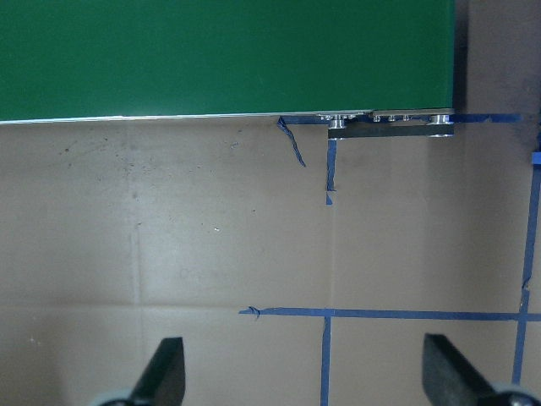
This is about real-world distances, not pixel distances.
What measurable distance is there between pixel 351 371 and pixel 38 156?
0.486 metres

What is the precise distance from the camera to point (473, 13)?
0.438 m

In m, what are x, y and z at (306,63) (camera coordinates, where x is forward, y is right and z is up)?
(0.392, 0.034, 0.139)

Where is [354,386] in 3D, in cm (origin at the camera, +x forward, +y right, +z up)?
(51.1, 10.7, -23.8)

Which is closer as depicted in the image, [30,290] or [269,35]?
[269,35]

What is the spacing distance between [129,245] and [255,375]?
0.236 meters

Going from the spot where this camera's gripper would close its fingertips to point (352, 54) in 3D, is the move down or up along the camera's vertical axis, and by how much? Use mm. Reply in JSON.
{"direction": "up", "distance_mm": 204}

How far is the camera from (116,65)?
40.5 cm

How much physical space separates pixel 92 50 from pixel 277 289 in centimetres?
34.3

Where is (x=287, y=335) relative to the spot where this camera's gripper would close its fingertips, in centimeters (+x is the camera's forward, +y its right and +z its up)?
(34.8, 0.8, -11.3)

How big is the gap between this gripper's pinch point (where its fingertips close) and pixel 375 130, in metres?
0.301

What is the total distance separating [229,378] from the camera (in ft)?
1.712

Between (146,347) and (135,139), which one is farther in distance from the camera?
(146,347)

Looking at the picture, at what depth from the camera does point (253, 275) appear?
0.500 metres

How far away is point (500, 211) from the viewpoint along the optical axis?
1.535 feet

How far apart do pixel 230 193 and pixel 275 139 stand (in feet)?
0.281

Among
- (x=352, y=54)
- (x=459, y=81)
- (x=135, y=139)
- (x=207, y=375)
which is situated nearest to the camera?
(x=352, y=54)

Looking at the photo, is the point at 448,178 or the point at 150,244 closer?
the point at 448,178

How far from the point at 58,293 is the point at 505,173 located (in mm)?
582

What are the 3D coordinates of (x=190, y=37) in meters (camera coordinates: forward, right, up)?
(0.397, -0.082, 0.167)

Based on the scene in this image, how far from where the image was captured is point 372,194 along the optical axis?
476 mm

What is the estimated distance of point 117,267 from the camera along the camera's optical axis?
1.676 ft

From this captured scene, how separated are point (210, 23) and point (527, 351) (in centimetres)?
53.7

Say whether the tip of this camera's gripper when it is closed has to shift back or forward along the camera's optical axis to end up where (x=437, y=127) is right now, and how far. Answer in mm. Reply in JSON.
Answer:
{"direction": "forward", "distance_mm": 229}

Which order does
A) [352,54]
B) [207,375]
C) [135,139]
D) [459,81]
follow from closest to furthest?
[352,54]
[459,81]
[135,139]
[207,375]

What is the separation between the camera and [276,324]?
1.663 ft

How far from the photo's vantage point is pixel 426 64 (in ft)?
1.261
